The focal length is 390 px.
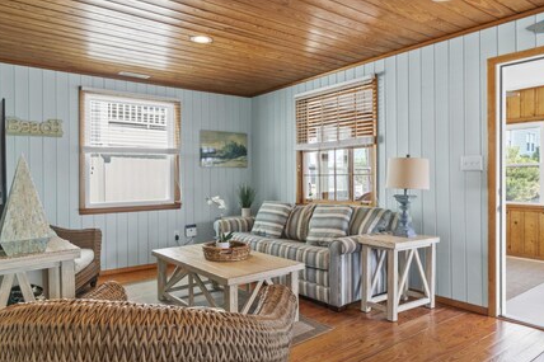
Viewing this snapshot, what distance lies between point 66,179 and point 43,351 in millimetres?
3790

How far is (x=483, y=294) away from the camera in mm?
3216

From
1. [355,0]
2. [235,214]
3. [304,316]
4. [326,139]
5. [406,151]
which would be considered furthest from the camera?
[235,214]

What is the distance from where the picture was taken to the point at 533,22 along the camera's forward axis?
2924 mm

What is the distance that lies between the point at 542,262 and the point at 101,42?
227 inches

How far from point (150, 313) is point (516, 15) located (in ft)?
11.0

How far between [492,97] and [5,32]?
3888mm

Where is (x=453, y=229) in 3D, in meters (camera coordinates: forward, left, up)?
(3.44, -1.55, -0.42)

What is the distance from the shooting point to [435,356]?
248 cm

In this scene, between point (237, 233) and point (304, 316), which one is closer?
point (304, 316)

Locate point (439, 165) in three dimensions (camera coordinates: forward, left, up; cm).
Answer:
(353, -148, 14)

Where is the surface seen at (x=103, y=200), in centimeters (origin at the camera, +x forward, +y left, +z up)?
(444, 195, -22)

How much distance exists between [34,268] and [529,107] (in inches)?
241

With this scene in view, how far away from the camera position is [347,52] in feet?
12.6

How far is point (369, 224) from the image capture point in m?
3.64

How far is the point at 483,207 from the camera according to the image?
127 inches

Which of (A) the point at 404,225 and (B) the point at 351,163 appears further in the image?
(B) the point at 351,163

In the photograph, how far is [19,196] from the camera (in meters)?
1.68

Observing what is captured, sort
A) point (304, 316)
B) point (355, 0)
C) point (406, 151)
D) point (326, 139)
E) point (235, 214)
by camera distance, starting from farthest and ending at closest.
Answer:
1. point (235, 214)
2. point (326, 139)
3. point (406, 151)
4. point (304, 316)
5. point (355, 0)

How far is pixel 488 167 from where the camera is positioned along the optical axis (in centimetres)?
317

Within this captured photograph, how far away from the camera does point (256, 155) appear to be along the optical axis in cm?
562

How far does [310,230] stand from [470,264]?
1396 millimetres

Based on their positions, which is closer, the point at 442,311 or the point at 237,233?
the point at 442,311
